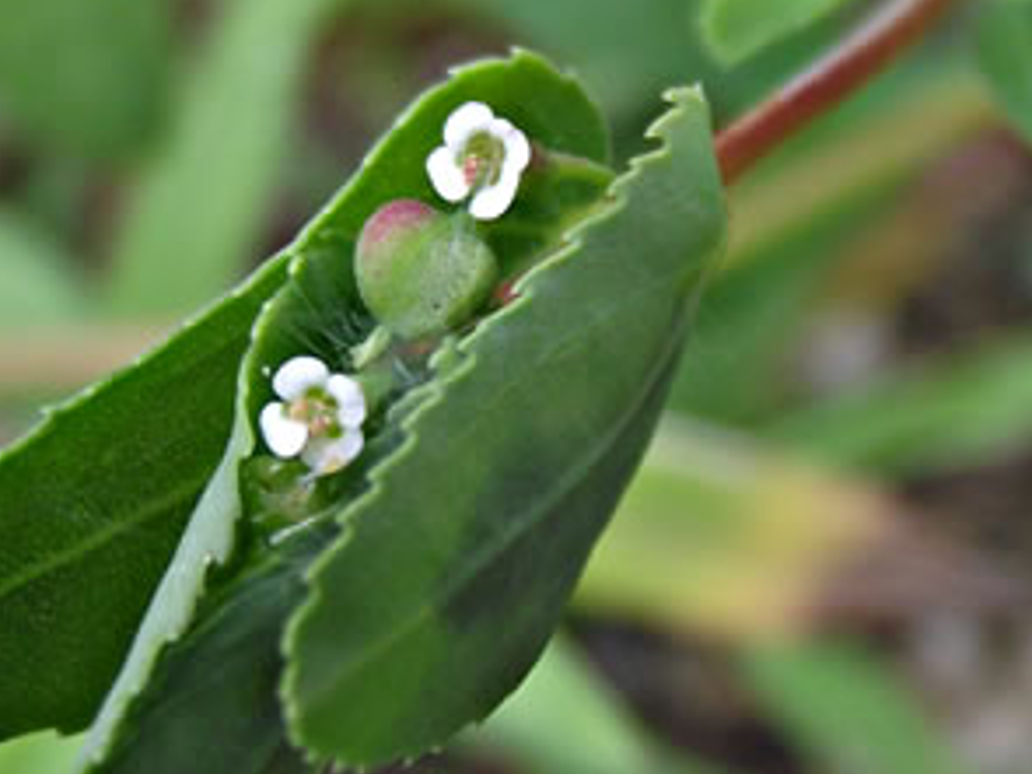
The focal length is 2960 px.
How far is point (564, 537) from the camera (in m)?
0.046
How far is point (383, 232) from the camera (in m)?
0.046
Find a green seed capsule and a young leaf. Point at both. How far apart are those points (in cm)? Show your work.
Green seed capsule: at (421, 267), depth ≈ 4.6 cm
Young leaf: at (509, 471), depth ≈ 4.5 cm
Offset in the image plane ≈ 0.3 cm
Depth offset = 4.6 − 4.5 = 0.1 cm
Distance = √(offset in the image plane² + depth offset²) = √(0.3² + 0.1²) = 0.3 cm
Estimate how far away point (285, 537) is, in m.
0.044
